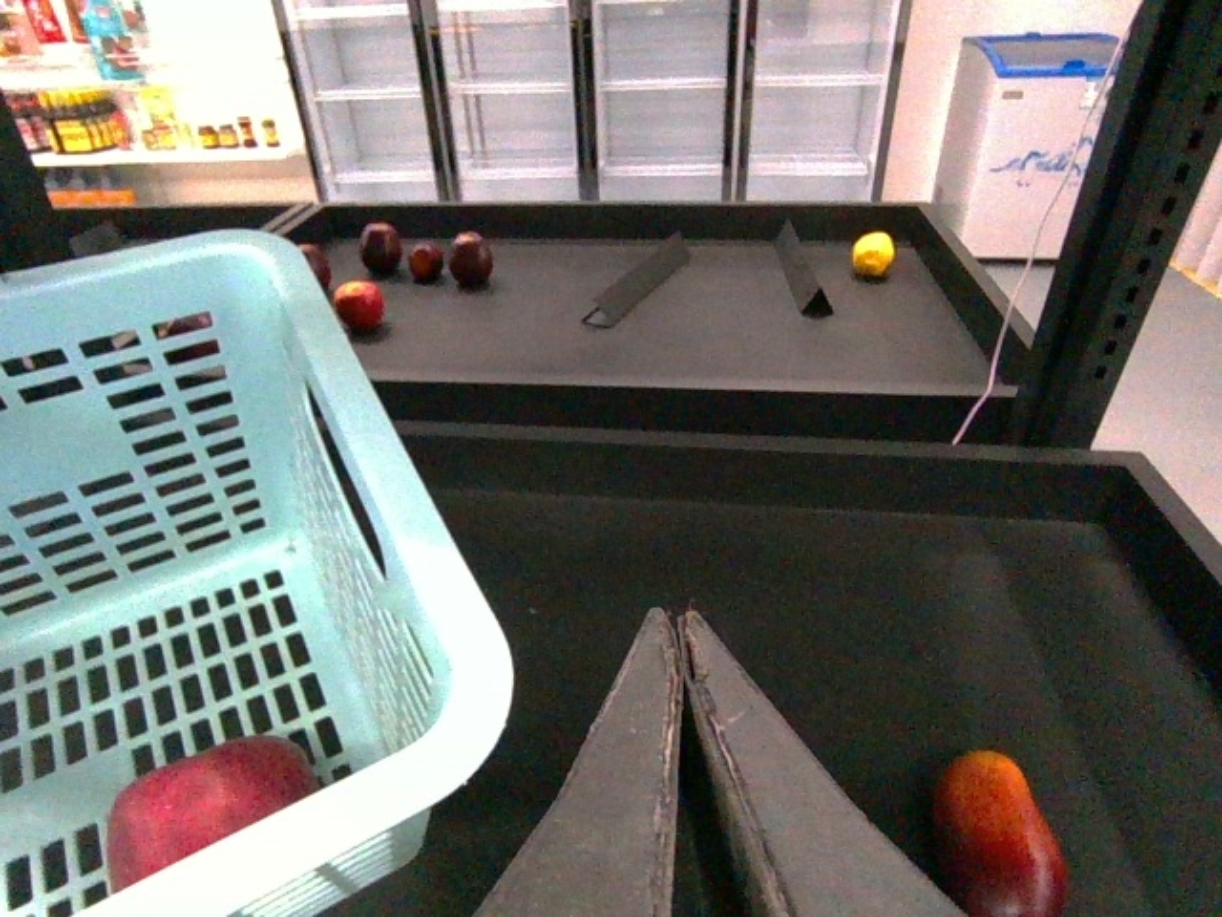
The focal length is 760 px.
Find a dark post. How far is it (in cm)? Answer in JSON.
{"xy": [1127, 213], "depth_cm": 62.6}
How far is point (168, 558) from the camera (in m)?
0.434
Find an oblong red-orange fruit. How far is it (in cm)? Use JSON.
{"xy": [997, 831], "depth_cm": 44.7}
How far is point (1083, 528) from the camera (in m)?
0.758
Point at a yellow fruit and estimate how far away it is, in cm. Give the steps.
Location: (873, 255)
Edge pixels: (873, 232), (873, 281)
Apparent size = 281 - 232 = 49 px
Physical size: about 8.1 cm
Depth = focal length * physical size / apparent size = 760 * 8.1 / 49 = 125.6 cm
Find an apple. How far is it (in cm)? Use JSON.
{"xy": [201, 805], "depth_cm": 30.3}
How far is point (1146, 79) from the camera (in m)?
0.583
